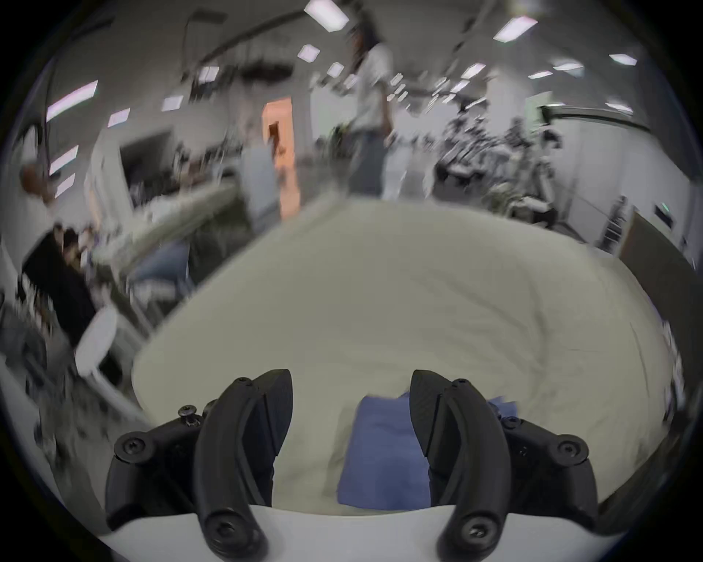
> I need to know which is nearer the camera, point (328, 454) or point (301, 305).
Point (328, 454)
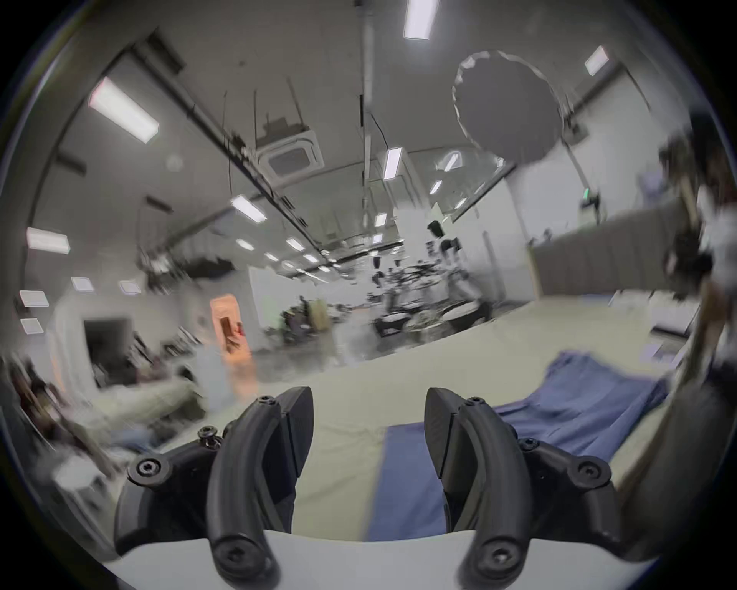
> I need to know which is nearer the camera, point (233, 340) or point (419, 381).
Point (419, 381)
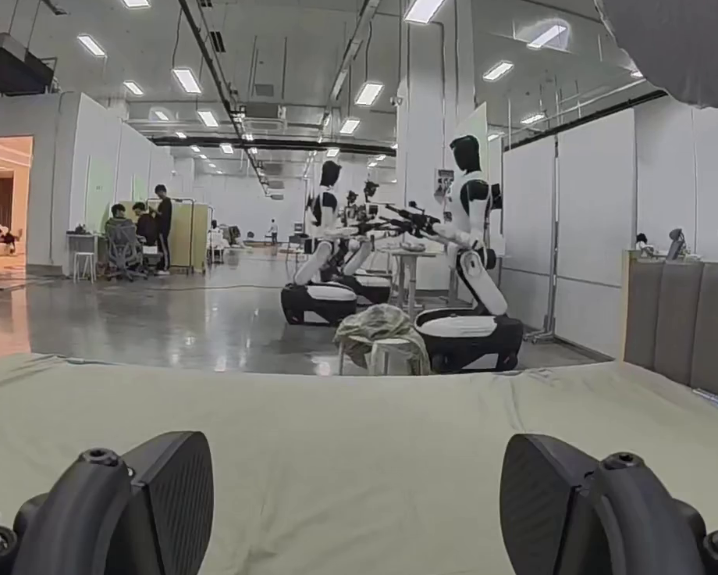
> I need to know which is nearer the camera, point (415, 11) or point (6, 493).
Point (6, 493)
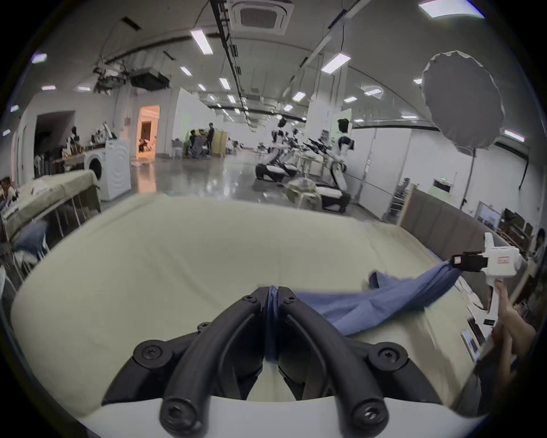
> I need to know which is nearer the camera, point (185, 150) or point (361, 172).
Point (361, 172)
